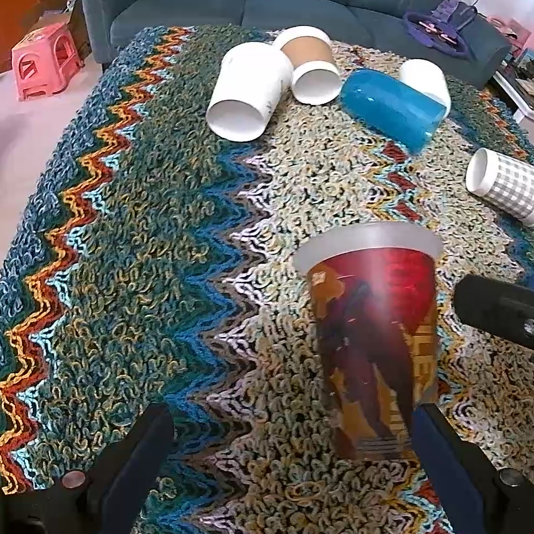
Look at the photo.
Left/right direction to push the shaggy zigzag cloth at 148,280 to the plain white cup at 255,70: right.
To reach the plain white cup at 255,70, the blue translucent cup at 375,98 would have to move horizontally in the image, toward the left.
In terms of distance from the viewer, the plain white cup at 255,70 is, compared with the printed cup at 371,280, farther.
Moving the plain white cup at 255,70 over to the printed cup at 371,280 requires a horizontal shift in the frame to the right.
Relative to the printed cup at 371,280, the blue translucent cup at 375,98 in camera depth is farther.
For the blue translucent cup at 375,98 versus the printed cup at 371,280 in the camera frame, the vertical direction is up.
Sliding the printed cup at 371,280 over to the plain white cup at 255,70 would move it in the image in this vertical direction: up.
